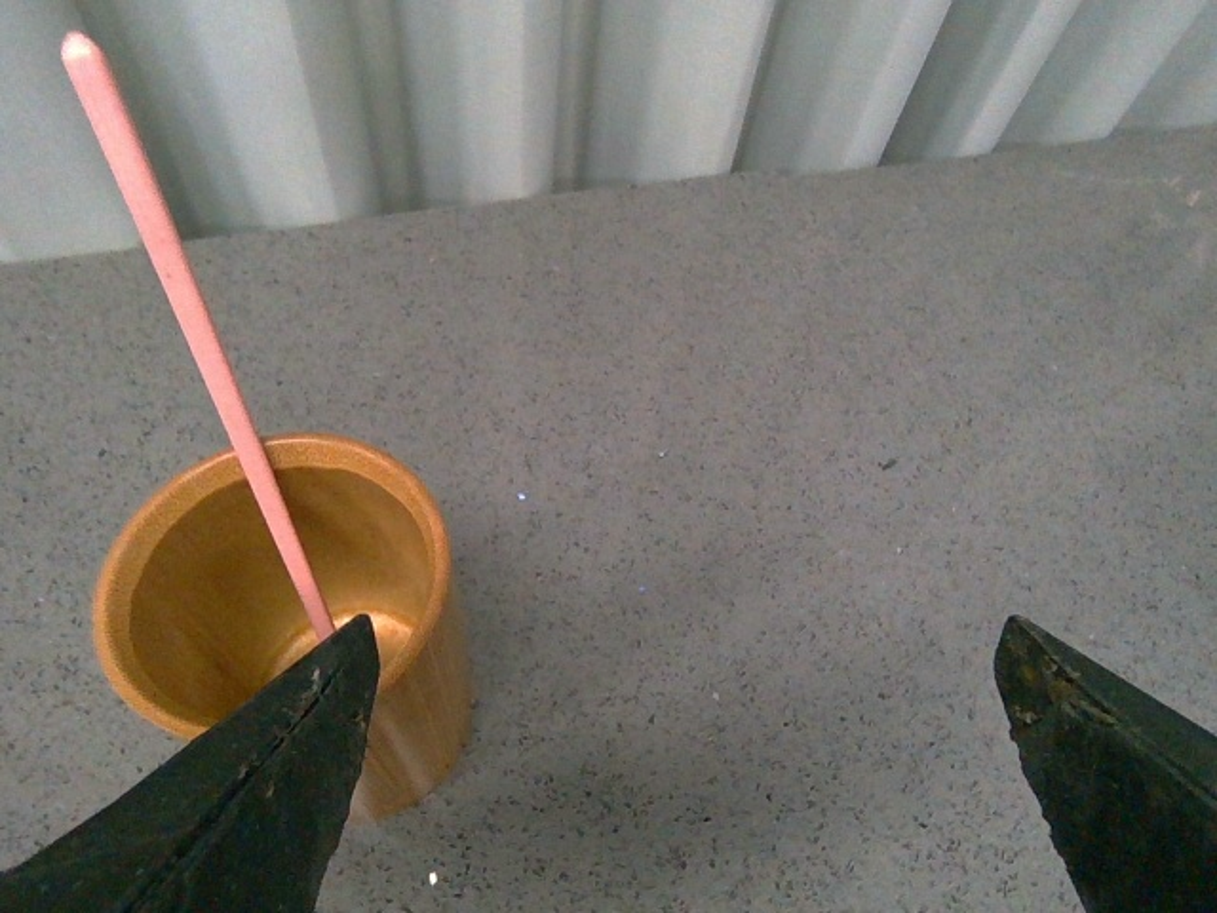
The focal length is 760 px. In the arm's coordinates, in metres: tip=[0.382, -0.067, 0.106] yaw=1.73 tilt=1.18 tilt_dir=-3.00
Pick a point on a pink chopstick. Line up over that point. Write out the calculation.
Pink chopstick: at (86, 65)
Where the gripper would land: (588, 892)
Offset right in the image ≈ -0.114 m
Offset up in the image ≈ 0.108 m
Image right, in the arm's axes = (cos(yaw), sin(yaw)) = (cos(1.73), sin(1.73)) = (-0.159, 0.987)
Image up, in the arm's axes = (-sin(yaw), cos(yaw)) = (-0.987, -0.159)
Move = offset right × image right + offset up × image up = -0.114 × (-0.159, 0.987) + 0.108 × (-0.987, -0.159) = (-0.088, -0.130) m
Goal = tip + move = (0.382, -0.067) + (-0.088, -0.130) = (0.294, -0.197) m
Length of the move = √((-0.088)² + (-0.130)²) = 0.157 m
Lined up to begin with (within 0.02 m)? 0.157 ≥ 0.02, so no
